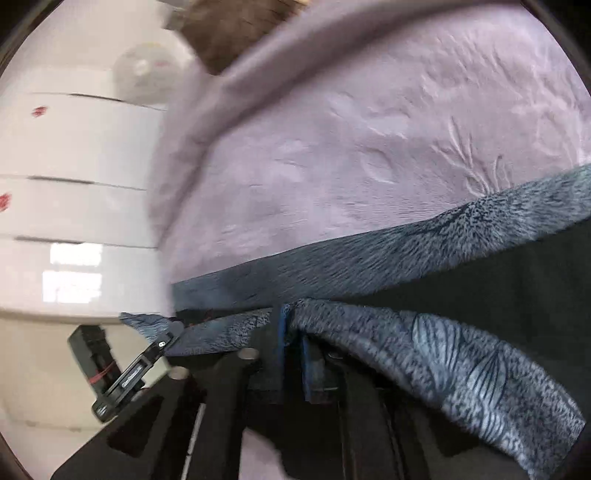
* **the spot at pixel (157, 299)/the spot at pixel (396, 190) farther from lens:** spot at pixel (157, 299)
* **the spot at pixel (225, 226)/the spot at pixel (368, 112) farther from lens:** spot at pixel (225, 226)
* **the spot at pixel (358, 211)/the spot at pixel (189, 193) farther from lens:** spot at pixel (189, 193)
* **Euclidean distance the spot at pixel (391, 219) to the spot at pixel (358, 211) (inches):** 1.0
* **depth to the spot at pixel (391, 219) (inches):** 5.4
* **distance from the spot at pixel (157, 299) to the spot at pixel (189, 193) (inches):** 38.3
